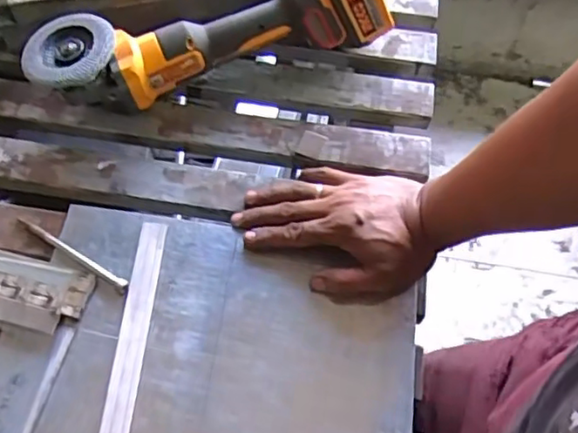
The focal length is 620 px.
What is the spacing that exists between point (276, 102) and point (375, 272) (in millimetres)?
240

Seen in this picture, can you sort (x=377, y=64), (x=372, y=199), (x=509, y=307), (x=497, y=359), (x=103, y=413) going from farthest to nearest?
(x=509, y=307), (x=377, y=64), (x=497, y=359), (x=372, y=199), (x=103, y=413)

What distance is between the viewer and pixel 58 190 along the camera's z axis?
62.0 cm

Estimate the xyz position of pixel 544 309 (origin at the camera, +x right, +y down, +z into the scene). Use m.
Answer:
(0.605, 0.220, 1.506)

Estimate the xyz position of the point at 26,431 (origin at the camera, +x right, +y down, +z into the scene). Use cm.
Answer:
(-21.6, 17.7, 50.9)

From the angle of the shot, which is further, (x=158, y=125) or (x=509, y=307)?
(x=509, y=307)

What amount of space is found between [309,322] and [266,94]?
0.267 m

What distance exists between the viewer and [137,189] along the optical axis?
2.045 feet

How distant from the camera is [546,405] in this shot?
39.1 centimetres

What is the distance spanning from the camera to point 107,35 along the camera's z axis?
0.591 meters

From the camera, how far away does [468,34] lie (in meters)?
1.665

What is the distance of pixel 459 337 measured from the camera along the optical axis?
58.25 inches

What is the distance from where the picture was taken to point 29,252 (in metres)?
0.588

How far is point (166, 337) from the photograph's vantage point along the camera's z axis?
1.819 feet

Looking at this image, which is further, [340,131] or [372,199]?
[340,131]

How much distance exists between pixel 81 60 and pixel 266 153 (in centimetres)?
20.7

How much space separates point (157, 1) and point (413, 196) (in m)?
0.361

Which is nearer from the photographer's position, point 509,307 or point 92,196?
point 92,196

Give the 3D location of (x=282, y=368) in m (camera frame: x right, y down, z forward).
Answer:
(-0.006, 0.131, 0.543)

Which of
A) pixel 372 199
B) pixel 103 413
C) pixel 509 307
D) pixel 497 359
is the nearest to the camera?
pixel 103 413

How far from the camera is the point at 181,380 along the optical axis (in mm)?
534

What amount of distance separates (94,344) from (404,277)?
28.2cm

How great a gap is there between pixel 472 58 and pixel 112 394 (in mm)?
1526
